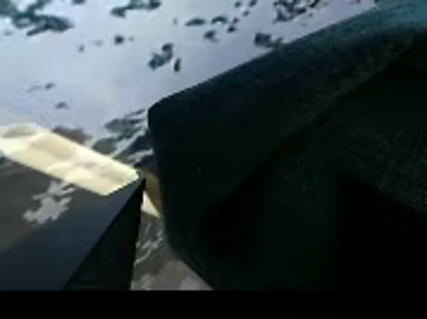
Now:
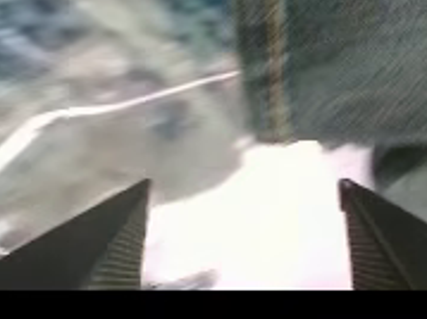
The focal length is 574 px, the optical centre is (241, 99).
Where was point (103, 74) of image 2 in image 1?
out of view
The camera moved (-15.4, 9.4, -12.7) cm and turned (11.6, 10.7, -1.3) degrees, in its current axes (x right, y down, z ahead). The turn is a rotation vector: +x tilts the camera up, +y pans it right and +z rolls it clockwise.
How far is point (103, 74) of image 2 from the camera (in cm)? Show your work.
Same point in image 1: out of view, so can't triangulate
Estimated depth ≈ 22.8 cm
